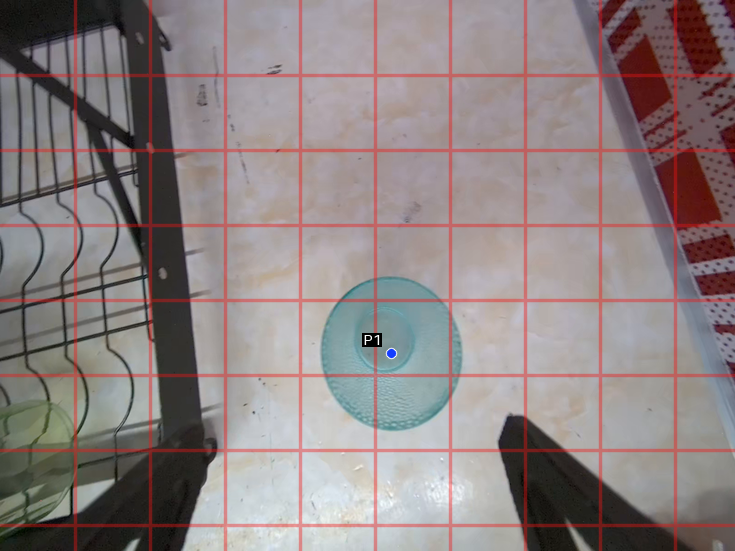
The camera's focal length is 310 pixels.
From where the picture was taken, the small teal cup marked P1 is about 17 centimetres away.
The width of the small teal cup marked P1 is 8 centimetres.
